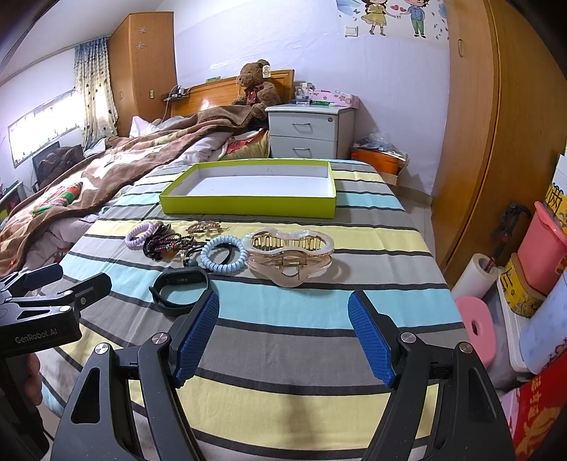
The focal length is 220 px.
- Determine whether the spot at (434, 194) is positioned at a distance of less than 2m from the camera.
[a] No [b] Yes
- b
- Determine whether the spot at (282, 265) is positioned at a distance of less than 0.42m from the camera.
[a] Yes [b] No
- a
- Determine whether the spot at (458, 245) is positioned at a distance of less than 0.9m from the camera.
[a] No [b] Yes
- b
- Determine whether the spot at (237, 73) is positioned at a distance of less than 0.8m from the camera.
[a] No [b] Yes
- a
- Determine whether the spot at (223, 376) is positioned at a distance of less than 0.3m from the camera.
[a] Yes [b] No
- a
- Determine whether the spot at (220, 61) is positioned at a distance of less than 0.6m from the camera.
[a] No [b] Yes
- a
